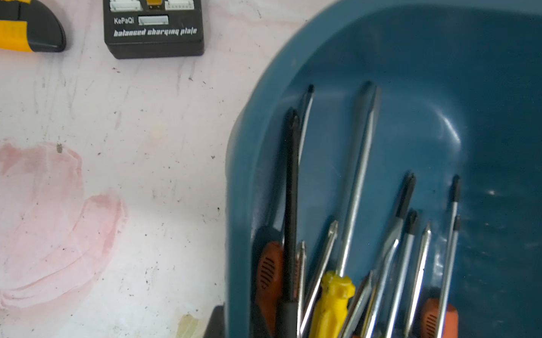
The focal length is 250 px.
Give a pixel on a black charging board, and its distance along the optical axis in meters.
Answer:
(153,6), 0.177 meters

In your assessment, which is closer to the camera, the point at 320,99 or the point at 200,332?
the point at 320,99

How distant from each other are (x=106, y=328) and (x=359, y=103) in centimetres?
20.4

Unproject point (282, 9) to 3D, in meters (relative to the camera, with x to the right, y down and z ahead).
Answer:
(0.008, -0.123, 0.217)

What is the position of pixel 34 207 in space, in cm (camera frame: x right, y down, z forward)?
(-16.5, 2.5, 15.6)

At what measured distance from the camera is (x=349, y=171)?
139mm

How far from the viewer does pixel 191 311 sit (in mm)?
170

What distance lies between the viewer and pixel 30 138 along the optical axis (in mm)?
162

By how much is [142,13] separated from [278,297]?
193 millimetres

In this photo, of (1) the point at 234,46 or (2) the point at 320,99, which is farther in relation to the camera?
(1) the point at 234,46

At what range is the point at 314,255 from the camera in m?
0.136

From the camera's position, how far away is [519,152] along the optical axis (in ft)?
0.454

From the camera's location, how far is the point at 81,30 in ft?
0.589

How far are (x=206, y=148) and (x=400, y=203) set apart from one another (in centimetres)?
12.8

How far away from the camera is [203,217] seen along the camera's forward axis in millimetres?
180

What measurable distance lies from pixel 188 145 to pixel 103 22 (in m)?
0.099

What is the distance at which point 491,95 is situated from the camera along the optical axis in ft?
0.433
